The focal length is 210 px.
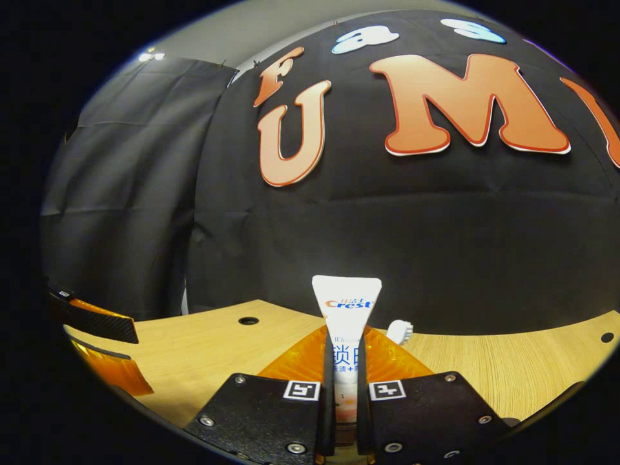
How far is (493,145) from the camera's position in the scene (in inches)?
7.48

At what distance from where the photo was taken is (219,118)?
0.708 metres

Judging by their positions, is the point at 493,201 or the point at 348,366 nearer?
the point at 348,366

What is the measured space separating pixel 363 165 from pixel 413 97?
0.182m

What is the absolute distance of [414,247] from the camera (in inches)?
11.94

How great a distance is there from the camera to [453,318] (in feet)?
0.856

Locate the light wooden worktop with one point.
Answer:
(508, 368)

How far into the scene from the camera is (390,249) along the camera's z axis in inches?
13.11

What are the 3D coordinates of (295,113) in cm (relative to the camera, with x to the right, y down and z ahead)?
(-5.4, -36.1, 47.1)

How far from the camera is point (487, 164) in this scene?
20.4 centimetres

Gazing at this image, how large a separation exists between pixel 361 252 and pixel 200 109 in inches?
38.72

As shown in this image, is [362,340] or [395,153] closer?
[362,340]

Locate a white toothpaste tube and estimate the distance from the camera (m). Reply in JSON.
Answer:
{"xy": [347, 310], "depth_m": 0.132}

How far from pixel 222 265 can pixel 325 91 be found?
65.9 cm

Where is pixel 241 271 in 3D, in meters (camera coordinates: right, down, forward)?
(-0.227, 0.140, 0.641)

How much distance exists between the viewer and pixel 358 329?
4.56 inches

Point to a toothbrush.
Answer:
(400, 330)

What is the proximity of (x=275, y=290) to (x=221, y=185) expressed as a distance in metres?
0.441

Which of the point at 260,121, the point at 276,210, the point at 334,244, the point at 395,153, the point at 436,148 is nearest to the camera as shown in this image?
the point at 436,148

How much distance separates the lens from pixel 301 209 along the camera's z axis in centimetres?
46.6

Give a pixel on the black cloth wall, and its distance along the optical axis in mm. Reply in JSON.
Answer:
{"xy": [443, 245], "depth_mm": 271}
